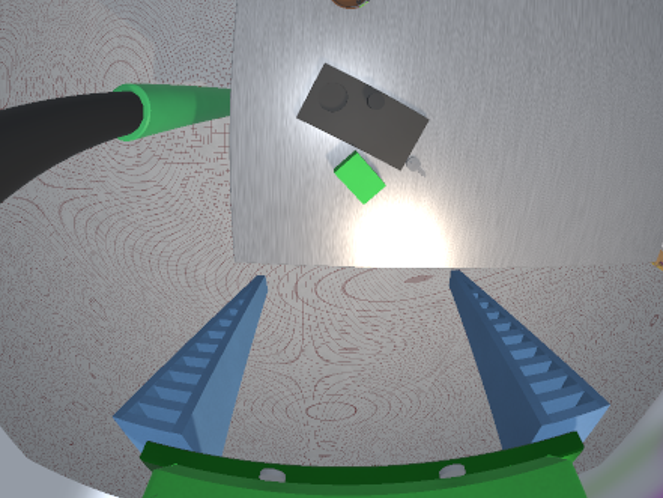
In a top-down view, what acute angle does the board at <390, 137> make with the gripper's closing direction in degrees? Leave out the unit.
30

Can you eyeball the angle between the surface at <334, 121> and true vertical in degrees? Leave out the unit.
90

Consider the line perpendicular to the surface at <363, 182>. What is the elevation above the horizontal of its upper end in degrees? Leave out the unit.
90

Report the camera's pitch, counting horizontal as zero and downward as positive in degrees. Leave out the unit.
64

